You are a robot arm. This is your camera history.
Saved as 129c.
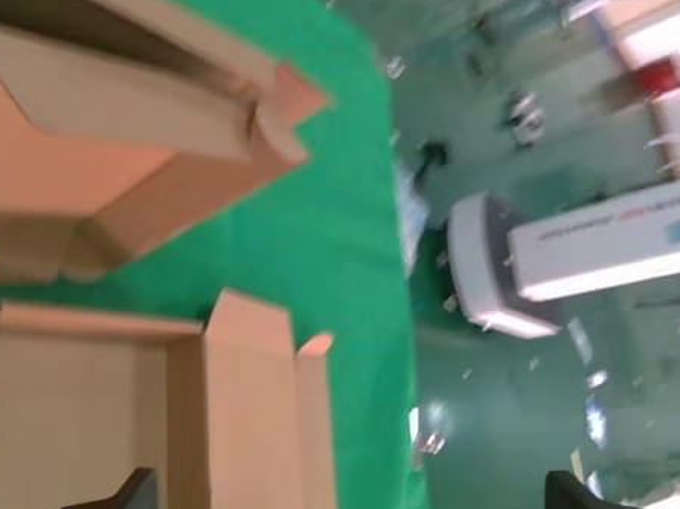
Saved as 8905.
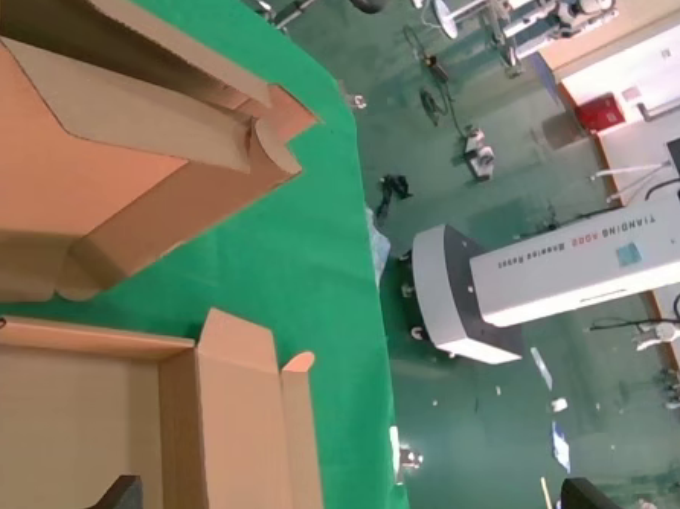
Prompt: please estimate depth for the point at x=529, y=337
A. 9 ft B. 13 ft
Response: B

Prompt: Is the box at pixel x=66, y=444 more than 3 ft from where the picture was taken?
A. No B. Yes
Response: A

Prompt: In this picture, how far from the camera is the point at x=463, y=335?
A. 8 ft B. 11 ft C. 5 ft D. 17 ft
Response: A

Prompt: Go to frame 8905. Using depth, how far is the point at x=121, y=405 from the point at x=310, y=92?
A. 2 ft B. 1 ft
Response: A

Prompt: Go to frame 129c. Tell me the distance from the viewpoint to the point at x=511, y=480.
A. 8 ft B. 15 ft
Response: A

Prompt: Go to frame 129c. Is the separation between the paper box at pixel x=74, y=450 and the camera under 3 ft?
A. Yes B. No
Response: A

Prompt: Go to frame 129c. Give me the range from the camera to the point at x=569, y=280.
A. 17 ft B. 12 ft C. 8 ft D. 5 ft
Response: C

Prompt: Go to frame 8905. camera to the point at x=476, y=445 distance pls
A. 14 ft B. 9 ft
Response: B

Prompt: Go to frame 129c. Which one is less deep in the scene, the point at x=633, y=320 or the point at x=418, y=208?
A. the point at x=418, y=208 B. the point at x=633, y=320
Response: A

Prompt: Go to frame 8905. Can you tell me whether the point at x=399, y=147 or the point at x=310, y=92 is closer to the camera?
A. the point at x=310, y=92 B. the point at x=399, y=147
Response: A

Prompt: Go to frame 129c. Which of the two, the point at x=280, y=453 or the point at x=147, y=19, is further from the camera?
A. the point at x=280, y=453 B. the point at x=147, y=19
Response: A

